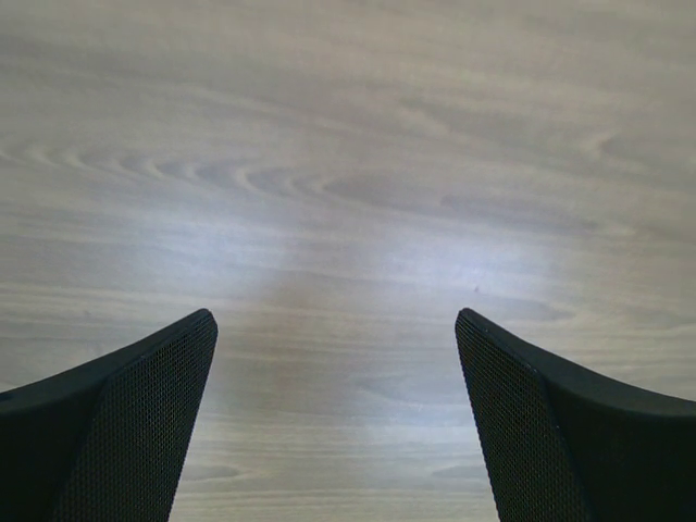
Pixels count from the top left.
Operator: The spot at (396, 218) from the spot at (151, 359), distance? Report lengths in cm.
Robot: 25.4cm
Operator: Please determine whether the spot at (151, 359) is closer to the camera than the spot at (97, 38).
Robot: yes
Operator: Range to the spot at (396, 218)? Report lengths in cm.
Robot: 33.4cm
Operator: How far into the scene is the spot at (582, 29), counting from the camera? Report lengths in cm.
Robot: 37.8cm
